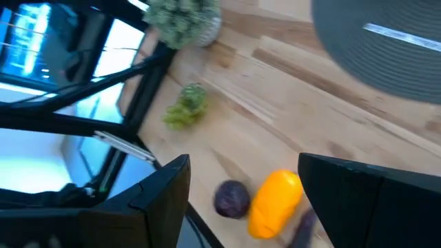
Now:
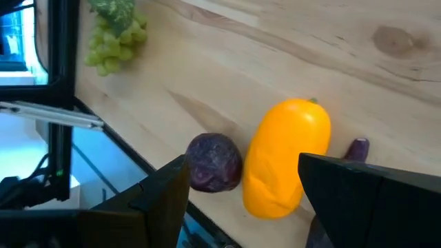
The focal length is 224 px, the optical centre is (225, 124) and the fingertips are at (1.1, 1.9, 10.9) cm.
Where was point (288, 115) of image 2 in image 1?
[281, 178]
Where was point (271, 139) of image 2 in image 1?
[269, 189]
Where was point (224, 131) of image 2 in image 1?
[242, 181]
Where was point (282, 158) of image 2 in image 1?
[274, 201]
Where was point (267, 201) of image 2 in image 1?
[261, 225]
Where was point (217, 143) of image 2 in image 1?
[237, 187]
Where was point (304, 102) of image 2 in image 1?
[290, 173]
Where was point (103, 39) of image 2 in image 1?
[182, 111]
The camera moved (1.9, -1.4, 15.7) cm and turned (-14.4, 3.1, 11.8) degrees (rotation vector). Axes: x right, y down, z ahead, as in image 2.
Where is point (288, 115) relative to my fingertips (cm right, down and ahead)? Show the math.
Same point in image 1: (281, 178)
Lens distortion: small
With the camera's turn undone = (281, 178) rotated by (14.4, -3.1, -11.8) degrees = (271, 110)
Shift in x = 271 − 288 = -17 px
Pixels from centre = 271 − 225 = 46 px
Depth = (focal length × move right − pixels from centre × move ahead) ÷ shift = (224 × 1.9 − 46 × 15.7) ÷ (-17) = (425.6 − 722.2) ÷ (-17) = -296.6 ÷ (-17) = 17.4 cm
Right of the camera = (x − centre x) × depth ÷ focal length = (288 − 225) × 17.4 ÷ 224 = 4.9 cm
Down from the camera = (y − centre y) × depth ÷ focal length = (115 − 124) × 17.4 ÷ 224 = -0.7 cm
From the fingertips = (right, down, depth) − fingertips = (4.9, -0.7, 17.4) − (1.1, 1.9, 10.9) = (3.8, -2.6, 6.5) cm
Between the fingers? no
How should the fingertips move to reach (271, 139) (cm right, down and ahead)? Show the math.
Same point in image 1: (269, 189)
Lens distortion: small
With the camera's turn undone = (269, 189) rotated by (14.4, -3.1, -11.8) degrees = (261, 122)
Shift in y = 122 − 139 = -17 px
Pixels from centre = 122 − 124 = -2 px
Depth = (focal length × move down − pixels from centre × move ahead) ÷ shift = (224 × (-1.4) − (-2) × 15.7) ÷ (-17) = (-313.6 − (-31.4)) ÷ (-17) = -282.2 ÷ (-17) = 16.6 cm
Right of the camera = (x − centre x) × depth ÷ focal length = (271 − 225) × 16.6 ÷ 224 = 3.4 cm
Down from the camera = (y − centre y) × depth ÷ focal length = (139 − 124) × 16.6 ÷ 224 = 1.1 cm
From the fingertips = (right, down, depth) − fingertips = (3.4, 1.1, 16.6) − (1.1, 1.9, 10.9) = (2.3, -0.8, 5.7) cm
Between the fingers? no
